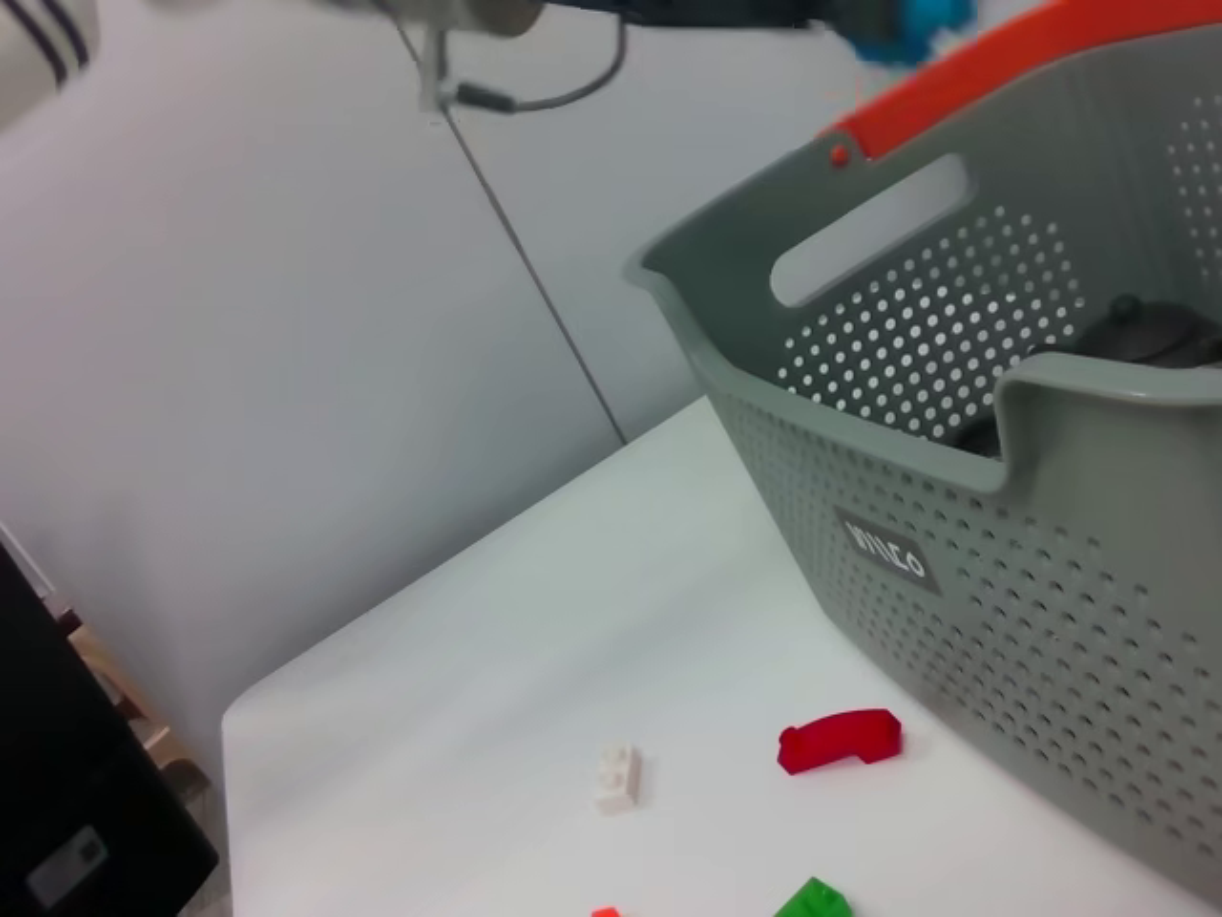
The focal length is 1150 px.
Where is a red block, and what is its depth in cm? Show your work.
Location: (860, 734)
Endpoints: (780, 748), (899, 731)
Apparent span = √((899 − 780)² + (748 − 731)²) = 120 px
Actual span ≈ 4.9 cm
Depth = focal length × actual span ÷ apparent span = 1150 × 4.9 ÷ 120 = 47.0 cm
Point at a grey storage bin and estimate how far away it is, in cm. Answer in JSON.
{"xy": [1033, 591], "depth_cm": 31.0}
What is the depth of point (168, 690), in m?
0.83
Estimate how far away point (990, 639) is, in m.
0.35
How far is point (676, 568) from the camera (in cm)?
67.8
